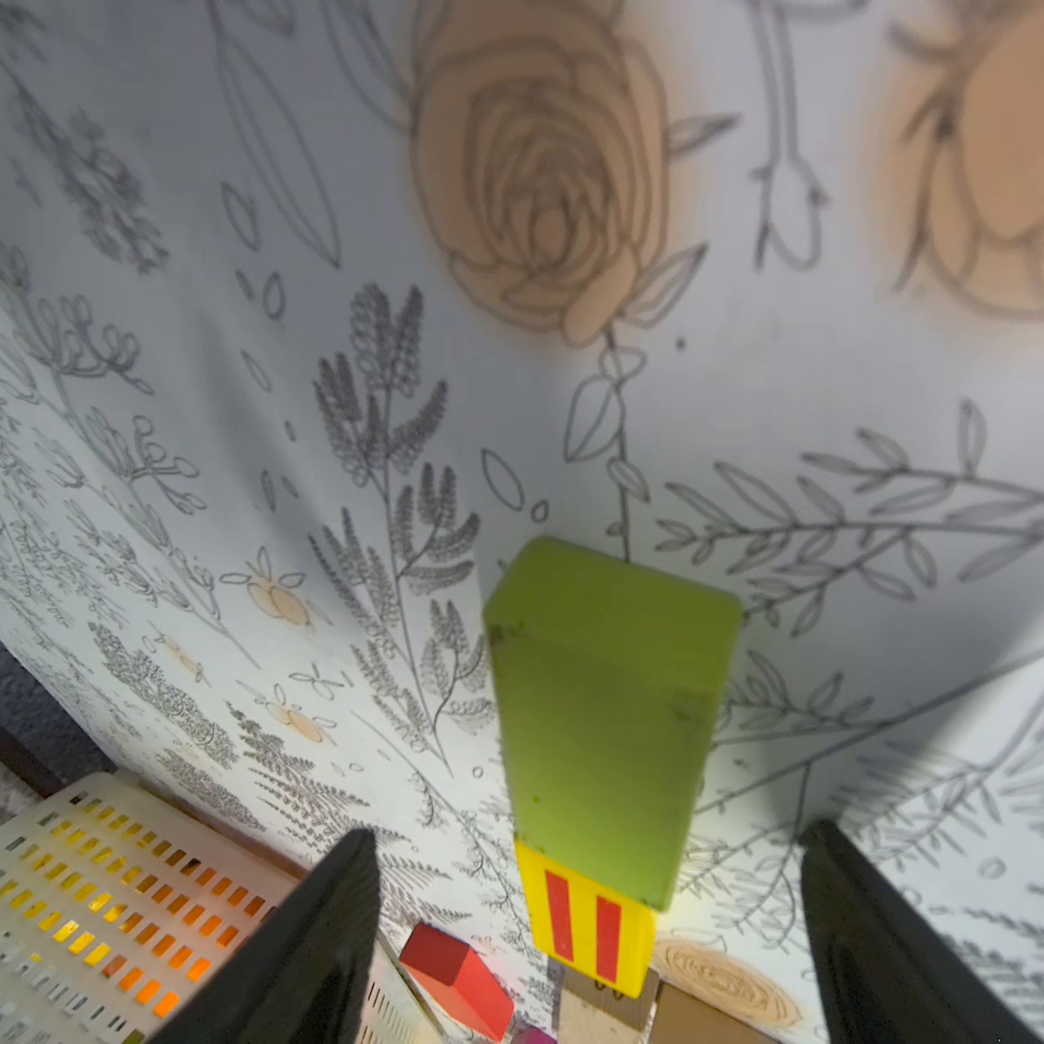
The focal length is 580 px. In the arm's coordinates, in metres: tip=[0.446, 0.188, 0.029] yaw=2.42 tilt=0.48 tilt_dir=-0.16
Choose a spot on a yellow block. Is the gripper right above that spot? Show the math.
Yellow block: at (592, 929)
Going straight down, the gripper lands at: (593, 849)
Offset right in the image ≈ 0.001 m
Offset up in the image ≈ -0.035 m
Image right, in the arm's axes = (cos(yaw), sin(yaw)) = (cos(2.42), sin(2.42)) = (-0.751, 0.661)
Image up, in the arm's axes = (-sin(yaw), cos(yaw)) = (-0.661, -0.751)
Move = offset right × image right + offset up × image up = 0.001 × (-0.751, 0.661) + (-0.035) × (-0.661, -0.751) = (0.022, 0.027) m
Goal = tip + move = (0.446, 0.188) + (0.022, 0.027) = (0.468, 0.215) m
Distance to move = √(0.022² + 0.027²) = 0.035 m
Lined up (within 0.02 m)? 0.035 ≥ 0.02, so no
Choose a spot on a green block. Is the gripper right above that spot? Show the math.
Green block: at (609, 636)
Going straight down, the gripper lands at: (593, 849)
Offset right in the image ≈ -0.001 m
Offset up in the image ≈ 0.046 m
Image right, in the arm's axes = (cos(yaw), sin(yaw)) = (cos(2.42), sin(2.42)) = (-0.751, 0.661)
Image up, in the arm's axes = (-sin(yaw), cos(yaw)) = (-0.661, -0.751)
Move = offset right × image right + offset up × image up = -0.001 × (-0.751, 0.661) + 0.046 × (-0.661, -0.751) = (-0.030, -0.035) m
Goal = tip + move = (0.446, 0.188) + (-0.030, -0.035) = (0.416, 0.153) m
Distance to move = √((-0.030)² + (-0.035)²) = 0.046 m
Lined up (within 0.02 m)? 0.046 ≥ 0.02, so no
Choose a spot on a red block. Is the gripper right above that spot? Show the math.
Red block: at (441, 959)
Going straight down, the gripper lands at: (593, 849)
Offset right in the image ≈ -0.070 m
Offset up in the image ≈ -0.187 m
Image right, in the arm's axes = (cos(yaw), sin(yaw)) = (cos(2.42), sin(2.42)) = (-0.751, 0.661)
Image up, in the arm's axes = (-sin(yaw), cos(yaw)) = (-0.661, -0.751)
Move = offset right × image right + offset up × image up = -0.070 × (-0.751, 0.661) + (-0.187) × (-0.661, -0.751) = (0.176, 0.094) m
Goal = tip + move = (0.446, 0.188) + (0.176, 0.094) = (0.622, 0.282) m
Distance to move = √(0.176² + 0.094²) = 0.200 m
Lined up (within 0.02 m)? 0.200 ≥ 0.02, so no
